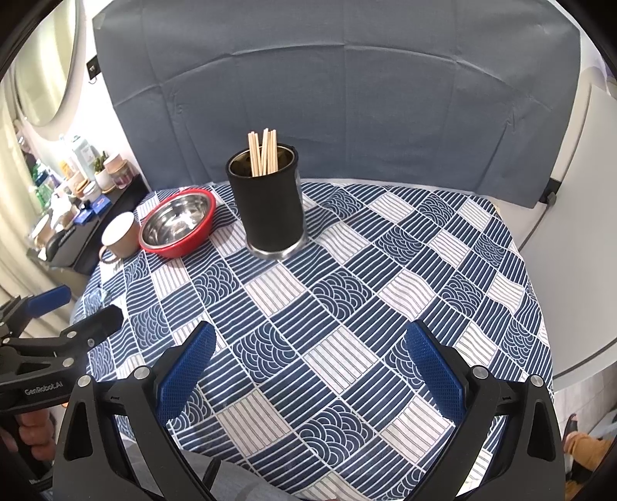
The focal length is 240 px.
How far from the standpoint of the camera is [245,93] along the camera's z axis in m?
0.378

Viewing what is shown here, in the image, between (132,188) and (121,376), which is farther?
(132,188)

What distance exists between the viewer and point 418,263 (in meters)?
0.379

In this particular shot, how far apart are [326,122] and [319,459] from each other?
557 millimetres

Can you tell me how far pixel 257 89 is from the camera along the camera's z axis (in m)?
0.372

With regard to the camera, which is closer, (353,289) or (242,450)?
(242,450)

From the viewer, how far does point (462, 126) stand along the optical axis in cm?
36.1

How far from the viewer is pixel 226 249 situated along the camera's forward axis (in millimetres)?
428

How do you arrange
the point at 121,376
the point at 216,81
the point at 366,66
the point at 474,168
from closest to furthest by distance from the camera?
1. the point at 121,376
2. the point at 366,66
3. the point at 216,81
4. the point at 474,168

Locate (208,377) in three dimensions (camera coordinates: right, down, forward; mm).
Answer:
(-139, 170, 282)

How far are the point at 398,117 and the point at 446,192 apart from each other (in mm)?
217

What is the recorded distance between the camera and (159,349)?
12.11 inches

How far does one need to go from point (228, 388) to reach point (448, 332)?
0.327 meters

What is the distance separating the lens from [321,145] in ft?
1.526

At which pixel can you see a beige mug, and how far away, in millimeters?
(120, 235), 389 millimeters

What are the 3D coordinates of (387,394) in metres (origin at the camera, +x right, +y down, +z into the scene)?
(0.103, 0.177, 0.256)

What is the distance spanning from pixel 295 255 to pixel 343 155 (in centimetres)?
24.7

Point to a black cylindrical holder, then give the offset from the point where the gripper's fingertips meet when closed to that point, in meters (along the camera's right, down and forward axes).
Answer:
(270, 208), offset (-0.054, -0.105, 0.203)

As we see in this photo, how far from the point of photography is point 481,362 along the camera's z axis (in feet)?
0.845
